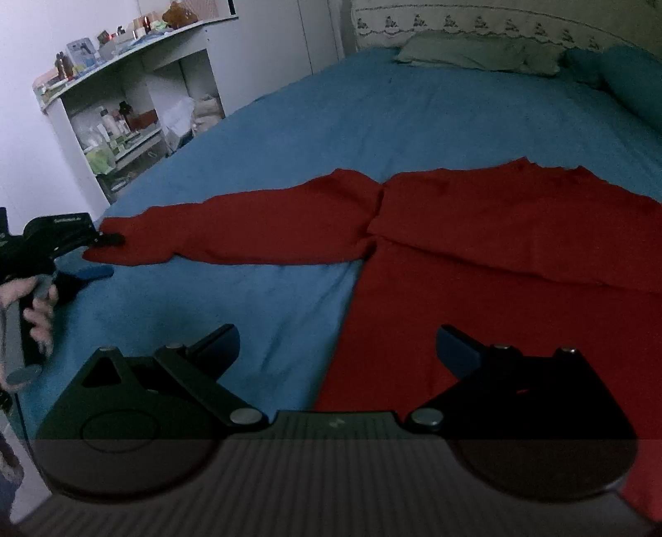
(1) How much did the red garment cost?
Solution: Can't tell from the photo.
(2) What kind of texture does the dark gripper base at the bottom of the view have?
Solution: Ribbed, with parallel ridges
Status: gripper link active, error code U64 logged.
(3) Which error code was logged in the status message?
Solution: U64
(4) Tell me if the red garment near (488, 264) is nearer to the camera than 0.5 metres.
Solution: Yes.
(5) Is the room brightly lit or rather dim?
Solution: The room looks rather dim, with muted light.
